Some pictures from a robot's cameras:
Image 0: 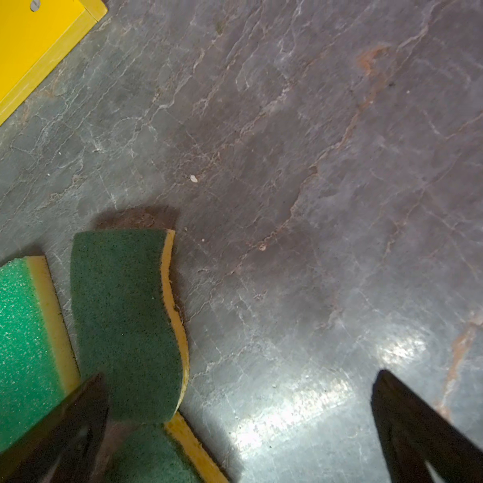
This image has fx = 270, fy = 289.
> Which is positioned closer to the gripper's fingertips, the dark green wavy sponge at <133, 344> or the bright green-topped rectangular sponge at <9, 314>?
the dark green wavy sponge
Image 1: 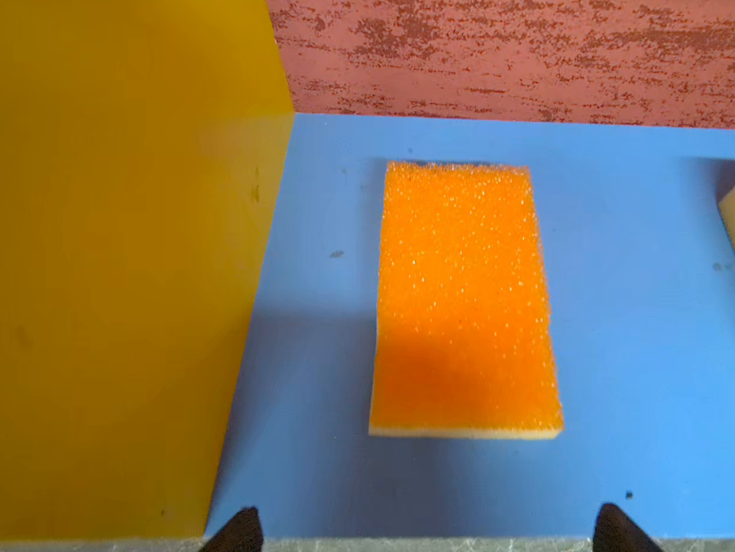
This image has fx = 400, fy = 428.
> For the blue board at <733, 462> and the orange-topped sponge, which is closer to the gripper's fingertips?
the orange-topped sponge
